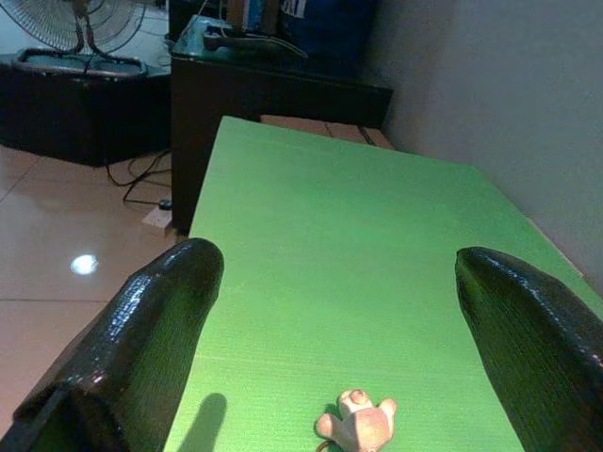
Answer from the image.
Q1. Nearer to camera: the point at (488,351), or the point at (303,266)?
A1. The point at (488,351).

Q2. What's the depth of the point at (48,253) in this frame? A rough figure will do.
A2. Approximately 93 cm.

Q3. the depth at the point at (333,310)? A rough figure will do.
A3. Approximately 32 cm.

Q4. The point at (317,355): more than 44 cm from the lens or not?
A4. No.

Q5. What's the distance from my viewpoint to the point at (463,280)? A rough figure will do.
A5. Approximately 10 cm.

